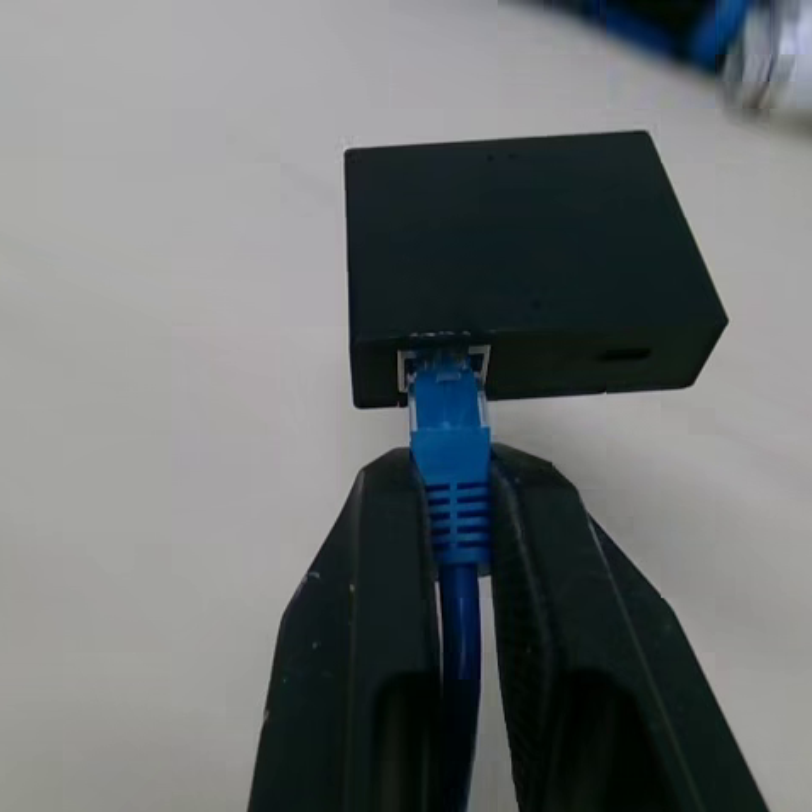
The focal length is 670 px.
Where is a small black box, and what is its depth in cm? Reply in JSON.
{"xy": [542, 250], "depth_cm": 10.2}
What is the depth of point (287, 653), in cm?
6.2
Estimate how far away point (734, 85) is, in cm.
33.5
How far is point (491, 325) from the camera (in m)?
0.095
